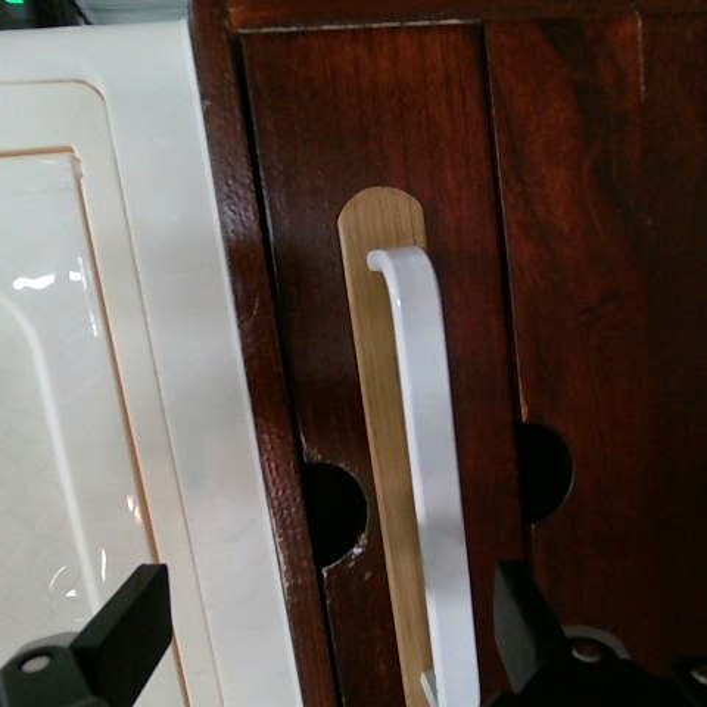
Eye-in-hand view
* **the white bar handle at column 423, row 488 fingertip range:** 34 millimetres
